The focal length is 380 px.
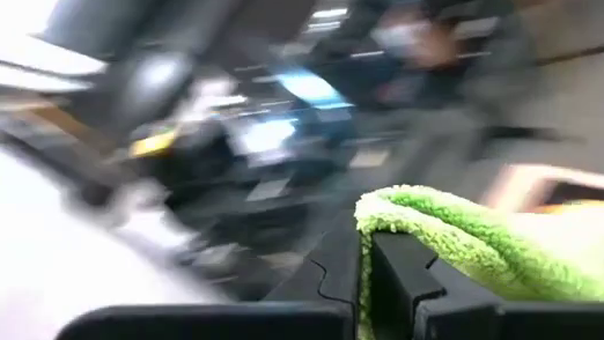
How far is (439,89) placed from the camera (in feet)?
10.020

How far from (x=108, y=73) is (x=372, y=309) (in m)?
3.929

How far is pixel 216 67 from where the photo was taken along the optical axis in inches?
138.40

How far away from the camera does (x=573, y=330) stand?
33mm

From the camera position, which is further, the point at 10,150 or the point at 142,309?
the point at 10,150

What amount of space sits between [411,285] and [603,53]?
3.070 m

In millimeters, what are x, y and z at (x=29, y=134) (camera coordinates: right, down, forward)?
(-2183, -286, 3146)

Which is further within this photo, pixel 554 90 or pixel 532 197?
pixel 554 90

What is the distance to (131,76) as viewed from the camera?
137.83 inches

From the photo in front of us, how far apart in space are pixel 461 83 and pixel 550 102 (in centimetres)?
74.1

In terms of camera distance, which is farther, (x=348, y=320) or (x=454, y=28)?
(x=454, y=28)

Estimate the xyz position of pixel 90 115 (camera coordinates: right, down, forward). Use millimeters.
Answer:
(-1879, -493, 3463)

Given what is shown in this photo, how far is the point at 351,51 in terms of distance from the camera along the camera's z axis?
10.152 ft

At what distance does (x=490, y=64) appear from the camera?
3.020 metres

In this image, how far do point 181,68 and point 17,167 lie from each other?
1.523m

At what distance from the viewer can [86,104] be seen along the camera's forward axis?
346.0 cm

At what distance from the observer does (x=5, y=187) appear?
9.849 feet

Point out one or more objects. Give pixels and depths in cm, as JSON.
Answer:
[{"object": "green towel", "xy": [414, 219], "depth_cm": 9.2}]
